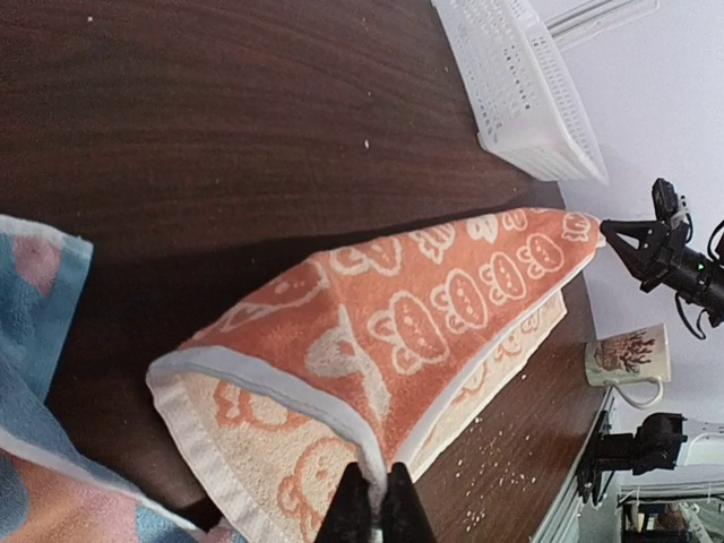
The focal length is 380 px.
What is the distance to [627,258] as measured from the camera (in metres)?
0.39

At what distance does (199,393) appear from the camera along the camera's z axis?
0.473 ft

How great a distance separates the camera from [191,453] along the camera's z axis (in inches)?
5.36

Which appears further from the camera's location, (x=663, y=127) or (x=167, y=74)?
(x=663, y=127)

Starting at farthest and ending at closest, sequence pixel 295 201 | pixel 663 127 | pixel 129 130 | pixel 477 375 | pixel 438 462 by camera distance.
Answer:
pixel 663 127 > pixel 477 375 > pixel 438 462 > pixel 295 201 > pixel 129 130

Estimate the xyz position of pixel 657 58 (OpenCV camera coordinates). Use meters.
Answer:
(0.540, -0.424, 0.491)

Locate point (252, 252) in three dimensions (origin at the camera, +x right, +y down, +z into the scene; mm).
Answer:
(-59, -15, 182)

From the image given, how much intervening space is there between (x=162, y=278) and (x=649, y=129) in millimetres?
779

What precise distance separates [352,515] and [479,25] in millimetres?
482

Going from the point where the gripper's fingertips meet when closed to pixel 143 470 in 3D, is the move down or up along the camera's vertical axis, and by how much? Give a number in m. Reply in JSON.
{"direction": "down", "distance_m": 0.022}

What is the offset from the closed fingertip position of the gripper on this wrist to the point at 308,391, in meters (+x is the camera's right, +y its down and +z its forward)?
(-0.019, -0.022, 0.010)

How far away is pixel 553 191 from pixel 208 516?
65.7 centimetres

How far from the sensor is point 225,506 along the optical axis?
0.448 ft

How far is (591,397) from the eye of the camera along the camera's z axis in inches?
21.27

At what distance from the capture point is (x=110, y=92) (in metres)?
0.14

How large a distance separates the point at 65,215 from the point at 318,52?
211 mm

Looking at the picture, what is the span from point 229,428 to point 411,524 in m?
0.11

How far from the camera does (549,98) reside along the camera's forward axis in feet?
1.00

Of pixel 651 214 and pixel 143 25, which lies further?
pixel 651 214

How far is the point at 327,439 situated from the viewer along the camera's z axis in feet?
0.59

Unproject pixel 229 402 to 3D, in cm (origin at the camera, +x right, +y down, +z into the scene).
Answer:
(-6.2, 5.2, 15.2)

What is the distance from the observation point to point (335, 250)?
0.21 metres

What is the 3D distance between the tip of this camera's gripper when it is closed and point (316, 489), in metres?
0.10

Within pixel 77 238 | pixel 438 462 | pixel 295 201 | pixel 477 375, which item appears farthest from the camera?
pixel 477 375

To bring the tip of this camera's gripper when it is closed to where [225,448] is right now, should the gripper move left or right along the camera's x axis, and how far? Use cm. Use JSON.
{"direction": "left", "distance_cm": 6.5}

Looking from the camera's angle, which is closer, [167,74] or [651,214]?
[167,74]

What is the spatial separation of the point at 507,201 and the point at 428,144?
15.1 centimetres
